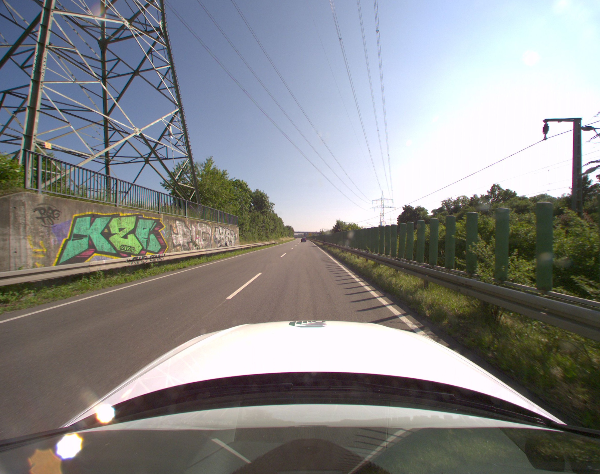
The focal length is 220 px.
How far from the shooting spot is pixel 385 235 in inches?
359

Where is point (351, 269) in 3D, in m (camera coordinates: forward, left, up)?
(10.38, -2.17, -1.54)

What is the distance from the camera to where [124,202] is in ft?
30.4

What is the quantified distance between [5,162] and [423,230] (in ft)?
42.5

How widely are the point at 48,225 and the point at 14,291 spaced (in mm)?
1867

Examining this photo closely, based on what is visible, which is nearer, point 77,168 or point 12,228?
point 12,228

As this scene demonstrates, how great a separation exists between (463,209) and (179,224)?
7078cm

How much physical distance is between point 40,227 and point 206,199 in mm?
17097

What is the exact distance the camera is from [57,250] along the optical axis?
6.46m

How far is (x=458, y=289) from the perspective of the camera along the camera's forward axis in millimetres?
4236

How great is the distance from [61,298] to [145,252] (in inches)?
175

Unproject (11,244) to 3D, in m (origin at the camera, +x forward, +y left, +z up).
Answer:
(5.55, 7.24, -0.21)

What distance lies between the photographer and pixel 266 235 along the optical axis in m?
58.3

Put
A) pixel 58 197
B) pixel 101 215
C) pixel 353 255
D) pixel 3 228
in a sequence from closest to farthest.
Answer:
pixel 3 228 → pixel 58 197 → pixel 101 215 → pixel 353 255

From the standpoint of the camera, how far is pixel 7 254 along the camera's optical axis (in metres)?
5.51

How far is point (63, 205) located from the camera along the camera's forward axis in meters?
6.69

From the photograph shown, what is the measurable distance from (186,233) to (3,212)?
8.10 metres

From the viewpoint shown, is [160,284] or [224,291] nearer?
[224,291]

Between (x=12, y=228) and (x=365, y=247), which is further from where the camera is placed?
(x=365, y=247)

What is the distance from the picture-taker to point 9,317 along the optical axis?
14.6 ft

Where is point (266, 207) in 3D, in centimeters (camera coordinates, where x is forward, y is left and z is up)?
(5585, 948, 694)

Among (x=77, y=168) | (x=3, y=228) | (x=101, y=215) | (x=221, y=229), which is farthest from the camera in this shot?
(x=221, y=229)

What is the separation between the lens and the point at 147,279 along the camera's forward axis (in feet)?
27.6
